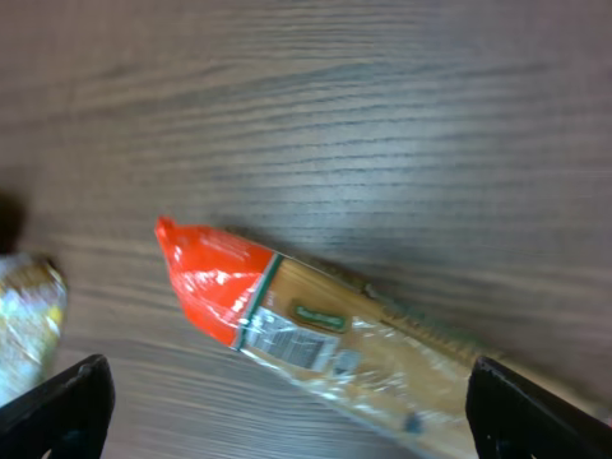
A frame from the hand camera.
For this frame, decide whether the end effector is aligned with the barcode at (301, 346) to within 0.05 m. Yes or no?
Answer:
No.
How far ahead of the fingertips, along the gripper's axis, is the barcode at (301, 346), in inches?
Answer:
3.7
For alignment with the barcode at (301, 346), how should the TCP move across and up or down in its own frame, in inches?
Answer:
0.2 to the right, then 2.8 down
